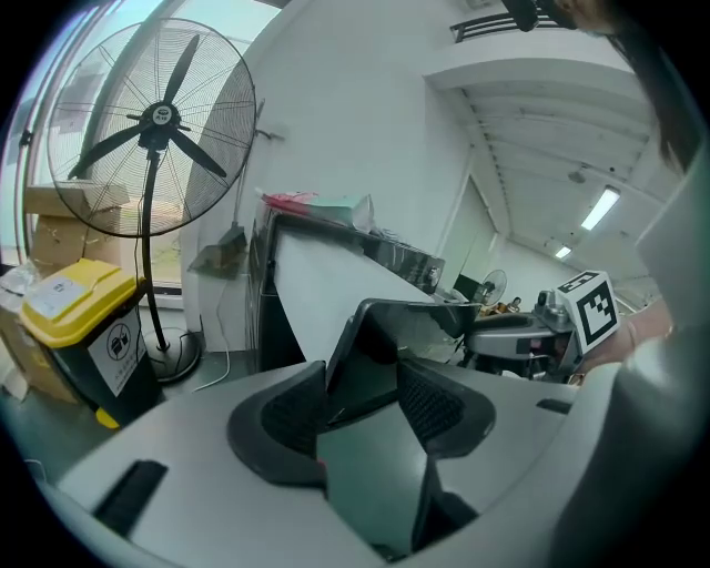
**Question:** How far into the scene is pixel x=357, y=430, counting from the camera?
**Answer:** roughly 620 millimetres

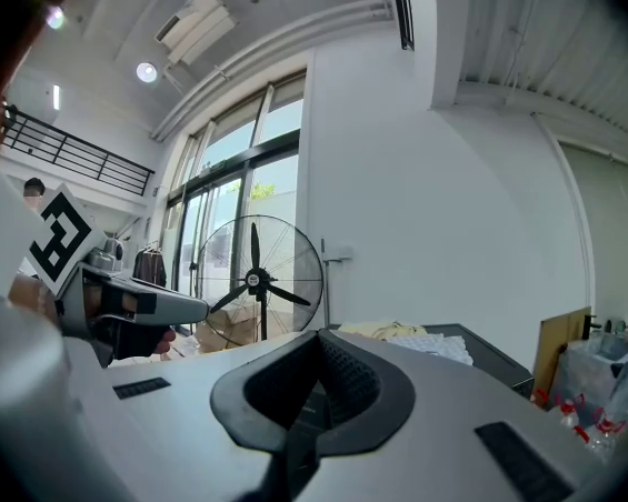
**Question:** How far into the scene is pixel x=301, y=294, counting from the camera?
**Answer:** roughly 975 millimetres

